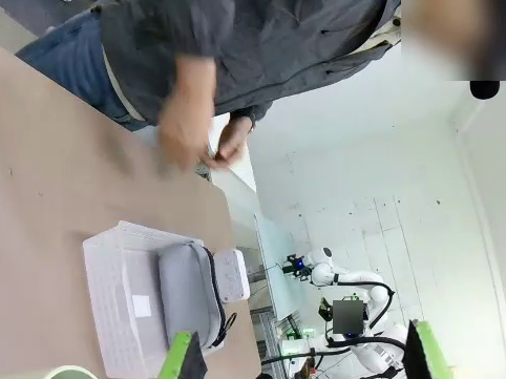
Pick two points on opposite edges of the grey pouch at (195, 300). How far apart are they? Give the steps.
True span ≈ 18.8 cm
Edge pixels: (186, 242), (204, 348)
Apparent span = √((204 − 186)² + (348 − 242)²) = 108 px
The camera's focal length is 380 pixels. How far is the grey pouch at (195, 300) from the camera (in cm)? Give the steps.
Distance from the camera = focal length × true span ÷ apparent span = 380 × 18.8 ÷ 108 = 66.1 cm
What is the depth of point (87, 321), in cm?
45.4
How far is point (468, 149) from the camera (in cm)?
330.1
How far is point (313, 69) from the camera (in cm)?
71.3
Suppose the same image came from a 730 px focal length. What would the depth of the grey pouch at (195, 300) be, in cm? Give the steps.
Distance from the camera = focal length × true span ÷ apparent span = 730 × 18.8 ÷ 108 = 127.1 cm
